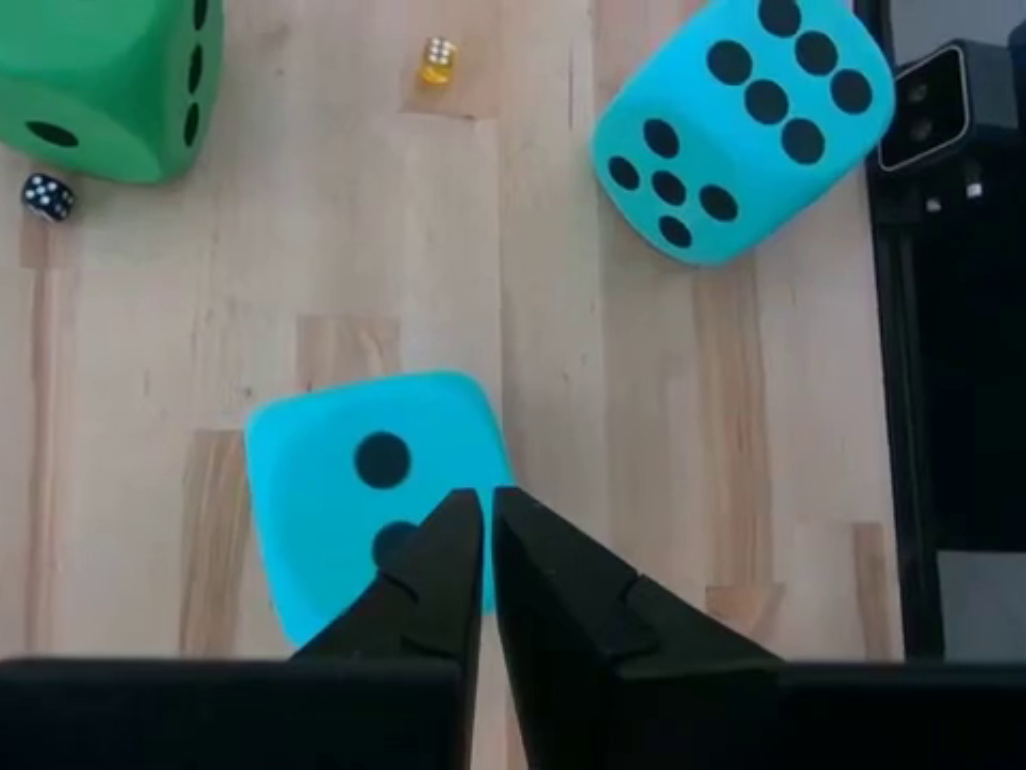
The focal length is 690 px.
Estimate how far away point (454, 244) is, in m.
0.301
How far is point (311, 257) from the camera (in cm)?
29.2
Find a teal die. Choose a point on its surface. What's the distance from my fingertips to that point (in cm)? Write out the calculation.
Where the fingertips would meet: pixel (489, 512), depth ≈ 11.0 cm
Teal die: pixel (364, 450), depth ≈ 20.7 cm
Forward = object depth - fingertip depth = 20.7 - 11.0 = 9.7 cm
Right of the fingertips ≈ -2.8 cm
Down from the fingertips ≈ -0.1 cm
Straight-line distance = √(forward² + right² + down²) = √(9.7² + (-2.8)² + (-0.1)²) = 10.1 cm
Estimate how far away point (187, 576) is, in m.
0.270
